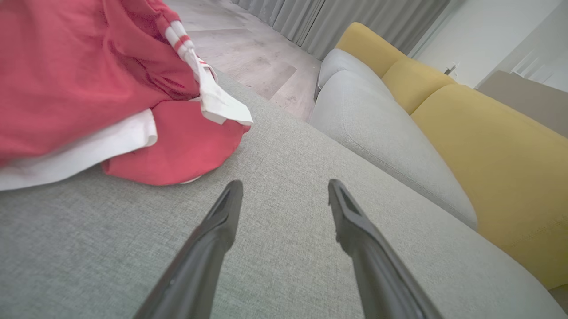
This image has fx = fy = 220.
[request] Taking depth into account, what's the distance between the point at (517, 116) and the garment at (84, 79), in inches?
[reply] 49.1in
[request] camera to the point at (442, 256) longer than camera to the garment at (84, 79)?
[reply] Yes
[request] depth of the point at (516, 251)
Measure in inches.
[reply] 23.9in
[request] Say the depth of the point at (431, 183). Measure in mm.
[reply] 617mm
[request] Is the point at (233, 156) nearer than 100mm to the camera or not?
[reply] No
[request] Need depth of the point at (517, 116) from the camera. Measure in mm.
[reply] 808mm
